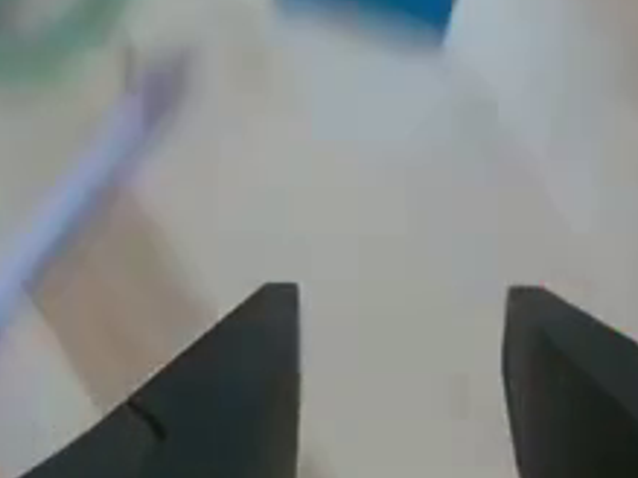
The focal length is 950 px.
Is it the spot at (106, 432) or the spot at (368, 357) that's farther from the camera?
the spot at (368, 357)
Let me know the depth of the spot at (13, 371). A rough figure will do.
25 centimeters
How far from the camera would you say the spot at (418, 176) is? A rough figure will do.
26 centimeters
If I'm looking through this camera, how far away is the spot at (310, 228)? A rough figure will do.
26 centimeters
